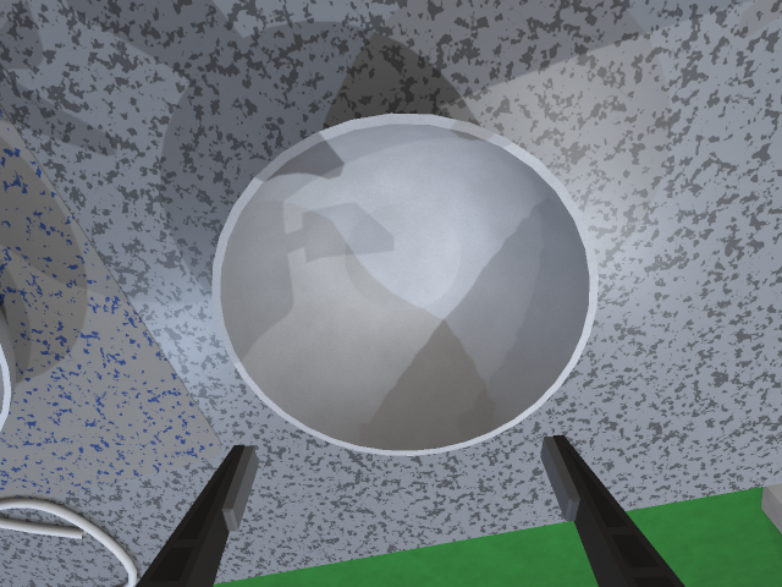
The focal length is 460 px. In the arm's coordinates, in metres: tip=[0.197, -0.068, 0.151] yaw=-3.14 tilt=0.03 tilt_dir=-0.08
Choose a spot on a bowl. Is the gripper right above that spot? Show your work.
Bowl: at (405, 284)
Spot straight below the gripper: (399, 258)
Error right in the picture ≈ 0.002 m
Error up in the picture ≈ -0.014 m
Picture right, in the arm's axes = (cos(yaw), sin(yaw)) = (cos(-3.14), sin(-3.14)) = (-1.000, -0.002)
Picture up, in the arm's axes = (-sin(yaw), cos(yaw)) = (0.002, -1.000)
Move = error right × picture right + error up × picture up = 0.002 × (-1.000, -0.002) + (-0.014) × (0.002, -1.000) = (-0.002, 0.014) m
New position = tip + move = (0.197, -0.068) + (-0.002, 0.014) = (0.195, -0.054) m
Length of the move = √((-0.002)² + 0.014²) = 0.014 m
Lined up (within 0.02 m)? 0.014 < 0.02, so yes
